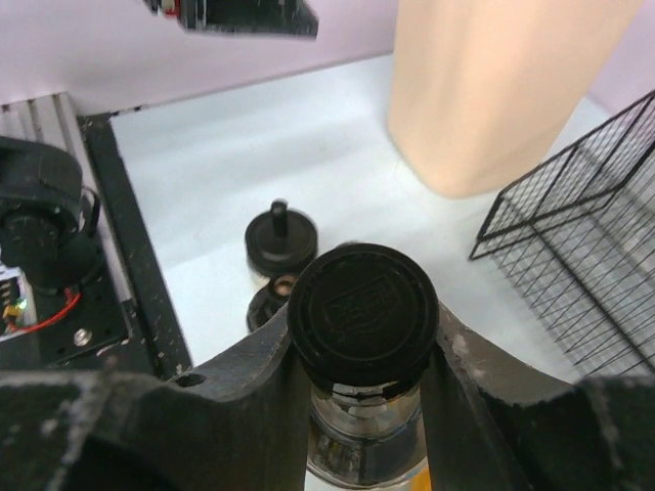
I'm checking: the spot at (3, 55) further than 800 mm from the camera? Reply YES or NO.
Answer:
NO
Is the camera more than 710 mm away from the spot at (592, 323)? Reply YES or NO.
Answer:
NO
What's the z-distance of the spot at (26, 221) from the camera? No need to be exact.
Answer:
357 mm
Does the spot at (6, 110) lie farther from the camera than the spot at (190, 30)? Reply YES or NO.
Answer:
YES
